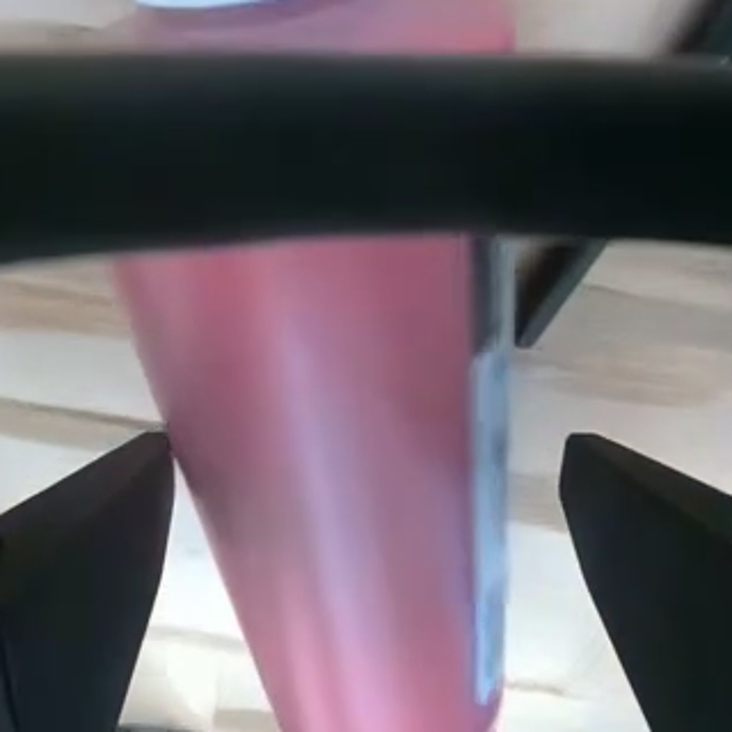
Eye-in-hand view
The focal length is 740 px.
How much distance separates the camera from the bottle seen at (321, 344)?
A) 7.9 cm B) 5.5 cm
A)
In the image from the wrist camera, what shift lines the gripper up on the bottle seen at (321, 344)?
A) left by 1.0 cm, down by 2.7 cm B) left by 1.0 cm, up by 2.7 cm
B)
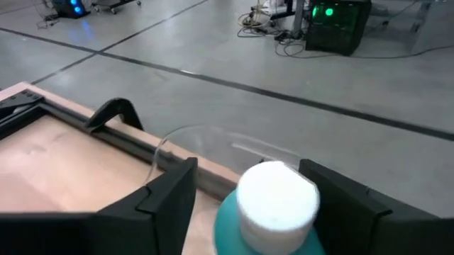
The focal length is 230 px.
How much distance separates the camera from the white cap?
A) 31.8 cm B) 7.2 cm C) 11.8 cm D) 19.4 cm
B)
